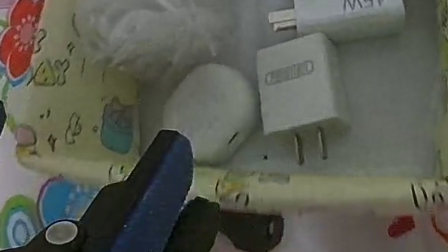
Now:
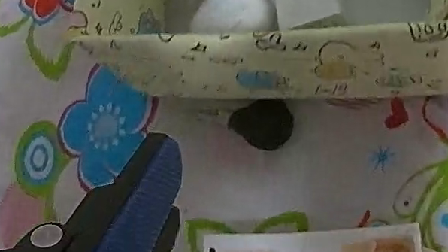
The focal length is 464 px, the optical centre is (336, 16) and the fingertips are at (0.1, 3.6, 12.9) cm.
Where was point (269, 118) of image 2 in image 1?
[257, 223]
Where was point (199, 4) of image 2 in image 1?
[172, 88]
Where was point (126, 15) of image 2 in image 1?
[86, 113]
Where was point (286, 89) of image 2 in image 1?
[272, 207]
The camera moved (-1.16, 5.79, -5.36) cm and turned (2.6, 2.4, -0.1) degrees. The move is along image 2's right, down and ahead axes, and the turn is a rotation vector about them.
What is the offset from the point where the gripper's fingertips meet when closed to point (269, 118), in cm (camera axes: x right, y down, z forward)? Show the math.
In image 1: (257, 223)
Lens distortion: too large to triangulate
Estimated depth ≈ 27.5 cm
Right of the camera ≈ -4.1 cm
Down from the camera ≈ 6.2 cm
Offset = (right, down, depth) − fingertips = (-4.1, 6.2, 27.5) − (0.1, 3.6, 12.9) = (-4.2, 2.6, 14.6) cm
Would the fingertips close on that exact spot? no
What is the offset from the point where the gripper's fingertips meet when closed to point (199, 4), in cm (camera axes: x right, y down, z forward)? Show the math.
In image 1: (172, 88)
Lens distortion: significant, but it mostly cancels in the depth
With the camera's turn undone = (172, 88) rotated by (-2.6, -2.4, 0.1) degrees = (148, 111)
Parallax in y = 111 − 4 = 107 px
Pixels from centre = 111 − 16 = 95 px
Depth = (focal length × move down − pixels from centre × move ahead) ÷ parallax = (464 × 5.79 − 95 × (-5.36)) ÷ 107 = (2686.56 − (-509.2)) ÷ 107 = 3195.76 ÷ 107 = 29.9 cm
Right of the camera ≈ -9.1 cm
Down from the camera ≈ -0.8 cm
Offset = (right, down, depth) − fingertips = (-9.1, -0.8, 29.9) − (0.1, 3.6, 12.9) = (-9.2, -4.4, 17.0) cm
Would the fingertips close on that exact spot? no
